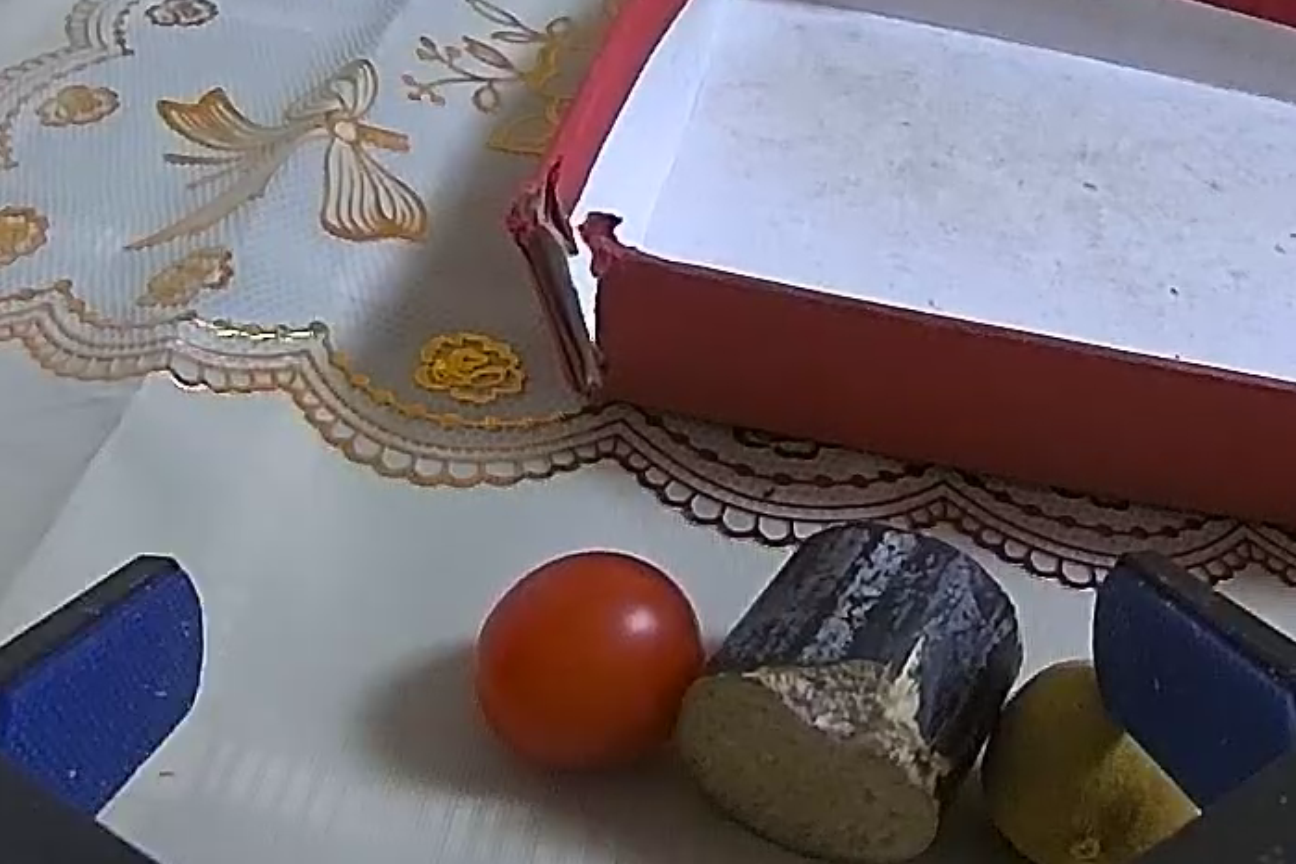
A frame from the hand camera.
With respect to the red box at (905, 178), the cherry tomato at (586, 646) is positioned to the left in the frame.
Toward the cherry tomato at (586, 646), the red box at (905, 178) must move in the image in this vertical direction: down.
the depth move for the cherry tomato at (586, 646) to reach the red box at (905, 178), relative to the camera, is farther
